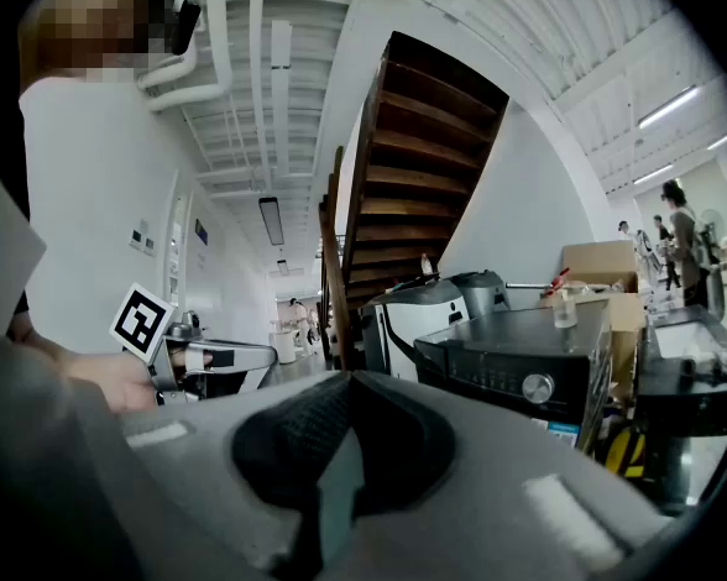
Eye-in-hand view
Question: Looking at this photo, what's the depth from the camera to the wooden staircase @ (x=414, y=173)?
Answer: 146.0 centimetres

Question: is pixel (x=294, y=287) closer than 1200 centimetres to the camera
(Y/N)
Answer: Y

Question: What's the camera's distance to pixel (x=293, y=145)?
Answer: 144.9 centimetres

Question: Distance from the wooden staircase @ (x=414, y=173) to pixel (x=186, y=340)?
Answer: 182.4 centimetres

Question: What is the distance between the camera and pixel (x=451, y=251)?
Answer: 214.1 centimetres

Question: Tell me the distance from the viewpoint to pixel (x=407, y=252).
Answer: 214.4 centimetres

